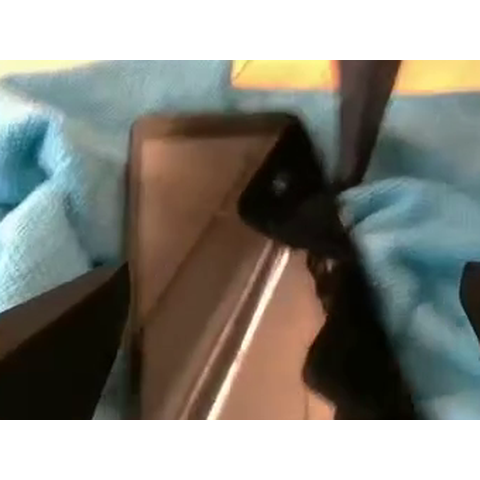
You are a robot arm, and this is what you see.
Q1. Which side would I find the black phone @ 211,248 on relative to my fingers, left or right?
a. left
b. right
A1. a.

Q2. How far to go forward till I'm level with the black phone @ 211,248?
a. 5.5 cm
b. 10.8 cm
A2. a.

